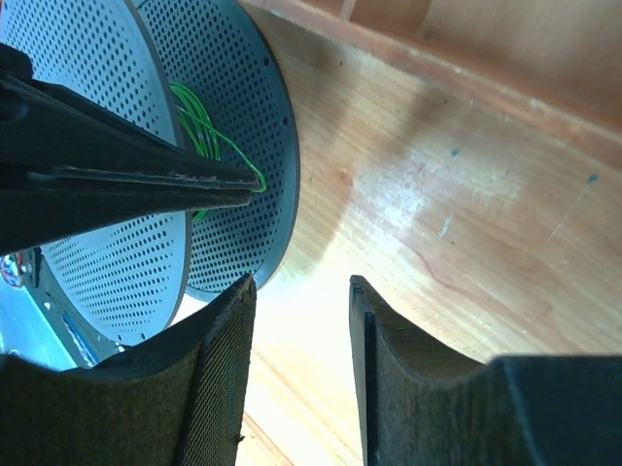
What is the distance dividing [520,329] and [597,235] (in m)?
0.045

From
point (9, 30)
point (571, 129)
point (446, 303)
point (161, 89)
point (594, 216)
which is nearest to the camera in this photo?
point (571, 129)

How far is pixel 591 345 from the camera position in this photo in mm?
141

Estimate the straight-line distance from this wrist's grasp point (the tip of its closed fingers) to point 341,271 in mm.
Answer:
60

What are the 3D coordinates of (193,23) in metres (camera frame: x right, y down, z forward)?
(-0.064, -0.114, 0.228)

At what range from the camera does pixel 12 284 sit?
57.7cm

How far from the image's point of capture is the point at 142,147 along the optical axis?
0.380ft

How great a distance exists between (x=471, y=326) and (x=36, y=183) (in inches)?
6.14

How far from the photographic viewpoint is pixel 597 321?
13.8 cm

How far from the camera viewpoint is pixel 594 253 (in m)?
0.134

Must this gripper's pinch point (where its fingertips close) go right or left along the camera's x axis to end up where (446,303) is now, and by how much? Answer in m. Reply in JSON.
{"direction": "right", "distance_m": 0.059}

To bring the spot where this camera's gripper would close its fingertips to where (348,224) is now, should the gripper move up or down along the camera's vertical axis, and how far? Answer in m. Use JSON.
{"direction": "up", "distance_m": 0.023}

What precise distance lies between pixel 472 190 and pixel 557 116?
0.065m

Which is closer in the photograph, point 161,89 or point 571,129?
point 571,129

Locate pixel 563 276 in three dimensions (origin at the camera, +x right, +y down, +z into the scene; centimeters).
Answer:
(8.7, 1.5, 14.2)

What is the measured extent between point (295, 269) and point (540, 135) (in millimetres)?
134

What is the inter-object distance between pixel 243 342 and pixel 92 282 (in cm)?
15.8

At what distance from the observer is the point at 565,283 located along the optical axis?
5.59 inches

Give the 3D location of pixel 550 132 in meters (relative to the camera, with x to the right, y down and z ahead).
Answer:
(0.054, -0.023, 0.093)

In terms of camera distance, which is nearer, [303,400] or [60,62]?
[60,62]

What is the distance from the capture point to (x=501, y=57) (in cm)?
13.5

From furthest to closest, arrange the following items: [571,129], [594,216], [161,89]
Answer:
[161,89] > [594,216] > [571,129]

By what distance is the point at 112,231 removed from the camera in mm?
205

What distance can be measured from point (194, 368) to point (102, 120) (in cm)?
10.3

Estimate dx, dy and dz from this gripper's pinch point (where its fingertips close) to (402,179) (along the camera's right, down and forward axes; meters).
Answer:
(0.041, -0.041, 0.024)

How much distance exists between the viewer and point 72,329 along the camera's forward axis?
1.604 feet
